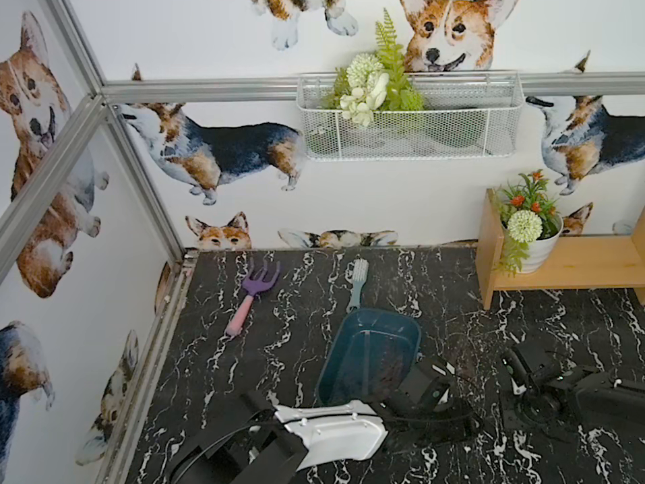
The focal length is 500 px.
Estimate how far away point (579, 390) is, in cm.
65.7
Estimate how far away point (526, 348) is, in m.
0.774
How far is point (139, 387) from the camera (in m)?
1.043
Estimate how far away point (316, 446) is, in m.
0.539
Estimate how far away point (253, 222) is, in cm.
122.9
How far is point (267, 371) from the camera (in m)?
1.027
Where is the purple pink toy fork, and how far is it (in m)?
(256, 283), 1.177 m
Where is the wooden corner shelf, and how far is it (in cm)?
(638, 261), 112.1 cm
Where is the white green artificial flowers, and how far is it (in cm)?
(366, 83), 81.3 cm
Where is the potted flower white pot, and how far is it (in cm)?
(531, 220), 95.4 cm
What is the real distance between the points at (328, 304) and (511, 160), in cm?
49.8
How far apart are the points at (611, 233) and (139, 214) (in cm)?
112.7
